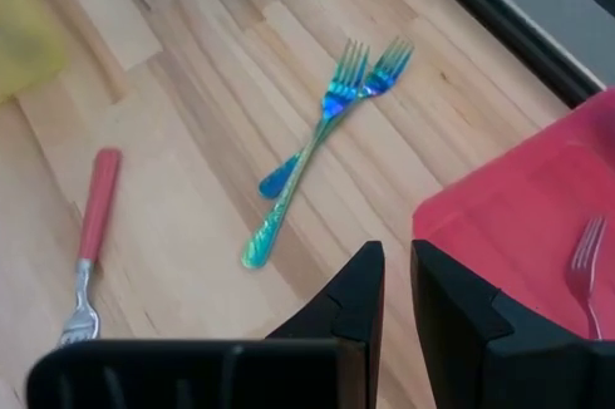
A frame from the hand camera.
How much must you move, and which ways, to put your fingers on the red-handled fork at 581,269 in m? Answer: right 0.15m, down 0.11m, forward 0.16m
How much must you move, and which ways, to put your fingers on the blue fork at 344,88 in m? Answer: left 0.03m, up 0.01m, forward 0.27m
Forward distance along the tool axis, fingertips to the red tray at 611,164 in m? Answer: approximately 0.21m
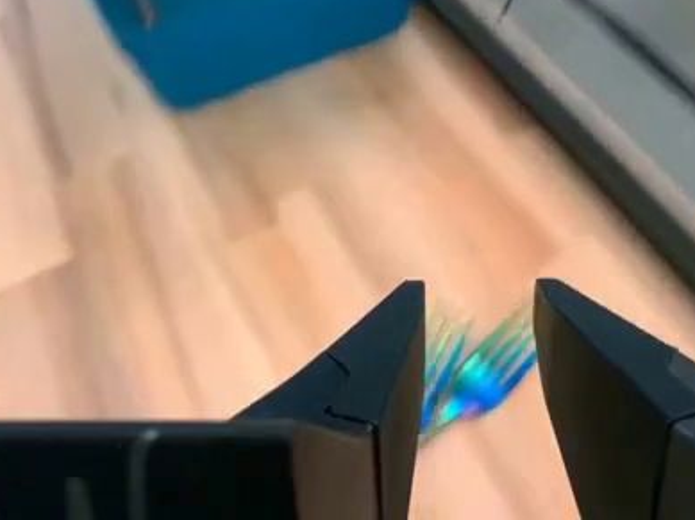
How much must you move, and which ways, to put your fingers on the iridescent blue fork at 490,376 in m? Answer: right 0.02m, down 0.11m, forward 0.12m
